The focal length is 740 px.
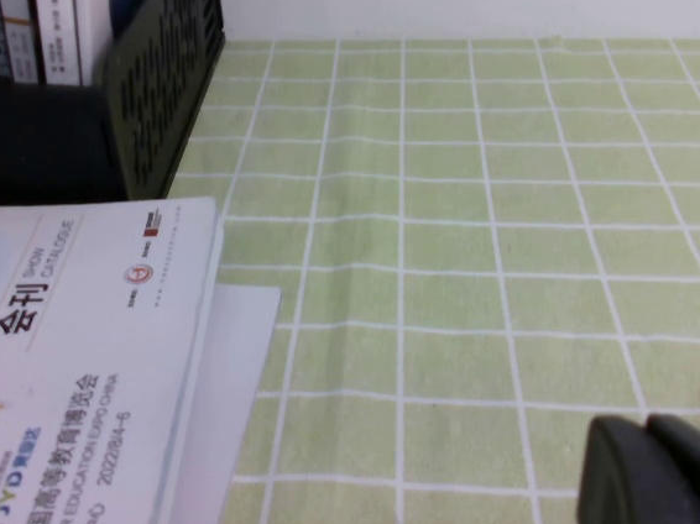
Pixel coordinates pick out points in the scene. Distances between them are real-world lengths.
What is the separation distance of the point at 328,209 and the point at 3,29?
174 millimetres

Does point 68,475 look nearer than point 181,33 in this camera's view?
Yes

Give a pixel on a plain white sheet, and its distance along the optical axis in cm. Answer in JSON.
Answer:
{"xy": [226, 402], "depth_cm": 29.9}

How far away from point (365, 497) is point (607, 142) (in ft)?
0.93

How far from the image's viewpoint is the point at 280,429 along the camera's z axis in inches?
11.45

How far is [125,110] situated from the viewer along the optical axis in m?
0.33

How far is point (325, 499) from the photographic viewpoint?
26.9 cm

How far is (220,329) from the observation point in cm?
32.8

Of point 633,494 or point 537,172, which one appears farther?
point 537,172

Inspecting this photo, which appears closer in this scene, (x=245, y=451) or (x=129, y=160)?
(x=245, y=451)

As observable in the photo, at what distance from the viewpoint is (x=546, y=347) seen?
32.8 centimetres

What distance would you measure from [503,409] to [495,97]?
0.837 ft

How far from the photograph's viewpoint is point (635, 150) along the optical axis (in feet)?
1.46

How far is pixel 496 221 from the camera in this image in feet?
1.29

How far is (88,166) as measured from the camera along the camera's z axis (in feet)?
1.06

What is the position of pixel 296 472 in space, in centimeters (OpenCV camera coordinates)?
(-2.0, 7.8, 27.7)

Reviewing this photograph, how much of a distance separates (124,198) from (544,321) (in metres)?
0.20

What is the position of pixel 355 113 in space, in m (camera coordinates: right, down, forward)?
(0.004, -0.095, 0.475)
